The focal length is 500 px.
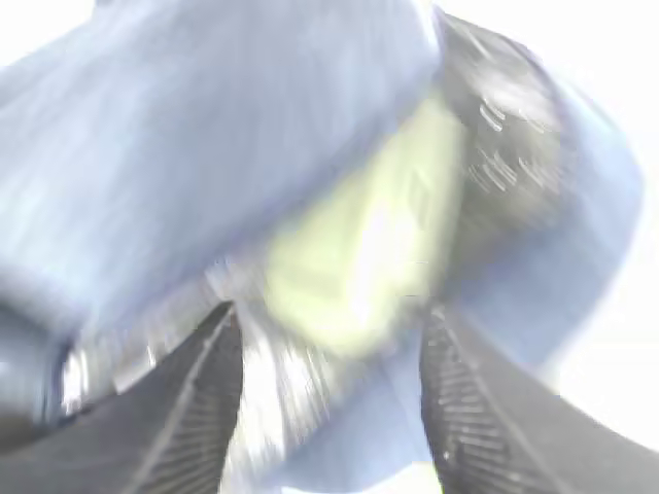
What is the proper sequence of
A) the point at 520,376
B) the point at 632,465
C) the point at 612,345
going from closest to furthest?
the point at 632,465, the point at 520,376, the point at 612,345

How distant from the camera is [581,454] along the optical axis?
2.46 inches

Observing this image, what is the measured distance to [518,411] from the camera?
7.4 centimetres

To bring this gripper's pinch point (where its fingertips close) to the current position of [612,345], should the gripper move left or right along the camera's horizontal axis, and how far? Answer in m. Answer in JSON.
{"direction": "right", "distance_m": 0.107}

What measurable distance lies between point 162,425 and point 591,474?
55 millimetres

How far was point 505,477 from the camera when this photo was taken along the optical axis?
67 millimetres

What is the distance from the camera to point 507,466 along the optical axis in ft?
0.218

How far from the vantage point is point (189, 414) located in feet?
0.272

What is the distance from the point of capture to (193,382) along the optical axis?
8.5cm

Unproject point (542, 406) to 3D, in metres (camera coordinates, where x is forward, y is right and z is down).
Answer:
(0.076, 0.031, 0.026)

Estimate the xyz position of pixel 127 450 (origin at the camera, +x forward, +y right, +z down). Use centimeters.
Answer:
(6.5, -2.6, 2.8)

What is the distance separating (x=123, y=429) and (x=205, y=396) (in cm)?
2.2

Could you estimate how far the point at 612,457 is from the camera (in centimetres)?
6.1

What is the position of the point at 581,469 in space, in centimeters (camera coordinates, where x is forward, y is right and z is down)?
(5.9, 2.9, 2.8)

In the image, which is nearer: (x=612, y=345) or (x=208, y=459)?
(x=208, y=459)

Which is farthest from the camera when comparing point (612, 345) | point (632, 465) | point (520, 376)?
point (612, 345)

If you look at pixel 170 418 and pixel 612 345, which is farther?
pixel 612 345

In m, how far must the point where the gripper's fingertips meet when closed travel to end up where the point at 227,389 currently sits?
0.027

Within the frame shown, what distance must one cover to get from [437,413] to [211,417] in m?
0.046

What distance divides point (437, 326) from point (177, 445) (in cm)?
5.4

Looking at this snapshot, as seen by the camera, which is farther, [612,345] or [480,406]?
[612,345]

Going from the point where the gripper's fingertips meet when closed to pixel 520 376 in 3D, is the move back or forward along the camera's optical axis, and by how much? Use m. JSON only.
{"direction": "back", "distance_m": 0.036}

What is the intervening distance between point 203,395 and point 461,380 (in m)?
0.046

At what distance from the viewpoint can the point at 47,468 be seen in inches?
2.39

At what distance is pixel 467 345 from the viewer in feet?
0.311

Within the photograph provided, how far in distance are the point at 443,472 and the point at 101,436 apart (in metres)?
0.067

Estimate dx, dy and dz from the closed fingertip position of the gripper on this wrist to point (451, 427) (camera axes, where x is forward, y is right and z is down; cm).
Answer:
(-2.6, 2.4, 1.2)
